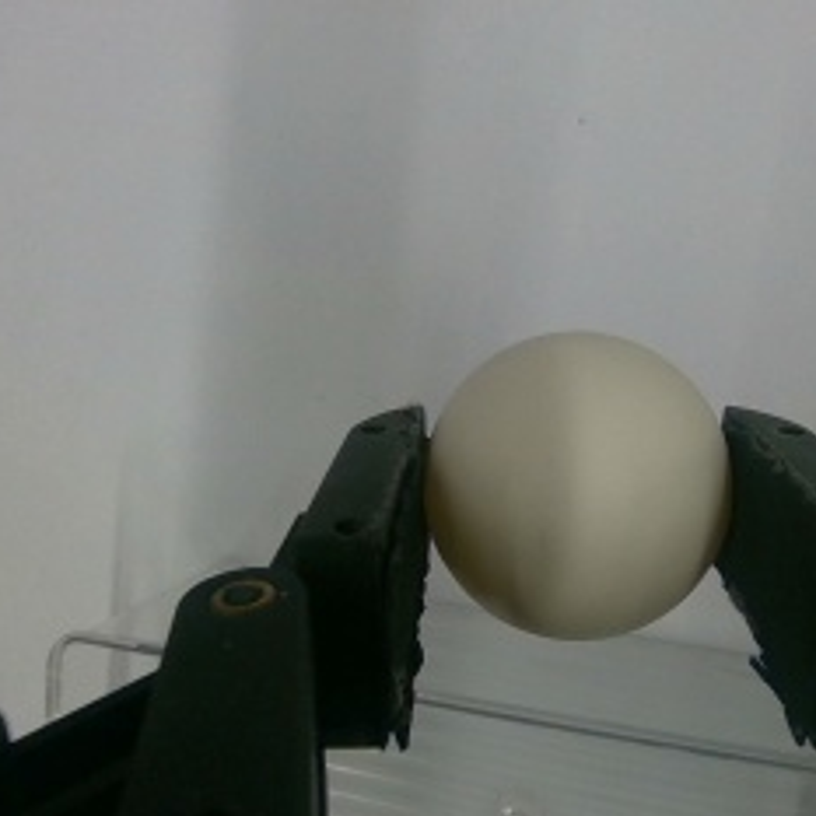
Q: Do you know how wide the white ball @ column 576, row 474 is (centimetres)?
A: Looks like 3.4 centimetres.
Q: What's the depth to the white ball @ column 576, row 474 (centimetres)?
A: Around 8.0 centimetres.
